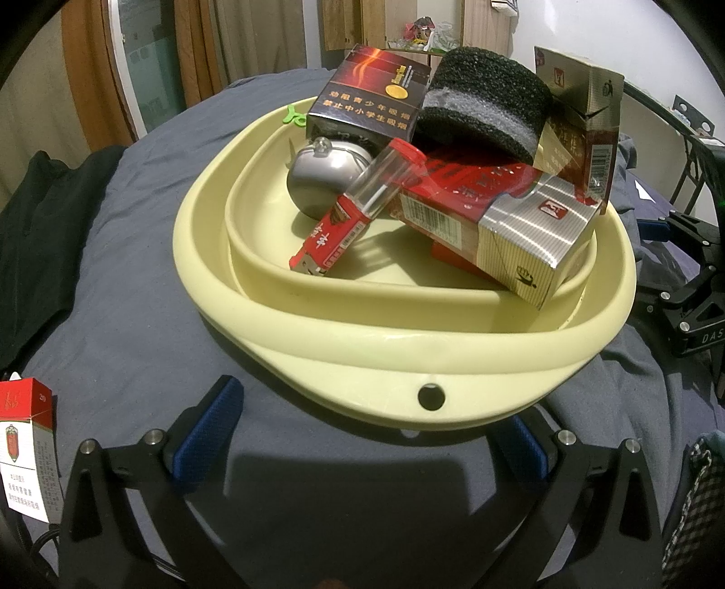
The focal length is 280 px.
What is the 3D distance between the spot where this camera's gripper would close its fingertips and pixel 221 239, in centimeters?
10.8

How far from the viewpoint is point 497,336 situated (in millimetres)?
77

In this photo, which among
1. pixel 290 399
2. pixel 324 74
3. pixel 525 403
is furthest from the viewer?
pixel 324 74

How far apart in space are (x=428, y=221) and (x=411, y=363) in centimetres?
6.3

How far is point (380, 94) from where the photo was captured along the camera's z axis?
12.6 centimetres

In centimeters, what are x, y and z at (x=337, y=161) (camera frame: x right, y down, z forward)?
(-1.1, -6.9, 12.6)

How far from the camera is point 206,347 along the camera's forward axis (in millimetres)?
125

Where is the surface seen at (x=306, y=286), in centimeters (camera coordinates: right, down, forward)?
(-2.0, -0.6, 10.6)

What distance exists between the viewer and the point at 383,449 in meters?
0.098

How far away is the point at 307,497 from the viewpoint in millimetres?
87

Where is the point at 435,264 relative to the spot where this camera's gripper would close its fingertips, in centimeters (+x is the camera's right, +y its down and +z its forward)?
(4.0, -5.4, 1.5)

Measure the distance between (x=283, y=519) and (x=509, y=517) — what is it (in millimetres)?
90

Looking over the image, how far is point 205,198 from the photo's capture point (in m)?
0.141

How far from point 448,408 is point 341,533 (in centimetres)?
6.5

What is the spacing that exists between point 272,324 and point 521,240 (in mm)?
85

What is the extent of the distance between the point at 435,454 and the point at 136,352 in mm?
163

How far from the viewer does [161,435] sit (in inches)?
2.71

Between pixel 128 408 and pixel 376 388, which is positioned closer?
pixel 376 388

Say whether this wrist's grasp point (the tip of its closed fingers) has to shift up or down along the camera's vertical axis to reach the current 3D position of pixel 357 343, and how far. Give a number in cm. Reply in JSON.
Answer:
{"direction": "up", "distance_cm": 2.3}

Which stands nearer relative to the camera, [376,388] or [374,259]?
[376,388]

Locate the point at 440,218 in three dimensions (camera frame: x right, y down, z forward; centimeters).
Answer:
(3.1, -3.3, 10.5)

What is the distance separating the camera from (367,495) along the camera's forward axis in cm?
8.7

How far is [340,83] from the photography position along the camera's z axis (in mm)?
125

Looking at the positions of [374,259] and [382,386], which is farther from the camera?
[374,259]

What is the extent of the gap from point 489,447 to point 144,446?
0.423 ft

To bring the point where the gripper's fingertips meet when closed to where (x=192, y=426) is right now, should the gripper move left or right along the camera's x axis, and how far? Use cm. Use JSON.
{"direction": "left", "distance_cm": 5.7}

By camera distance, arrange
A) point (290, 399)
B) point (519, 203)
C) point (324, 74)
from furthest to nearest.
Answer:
point (324, 74)
point (290, 399)
point (519, 203)
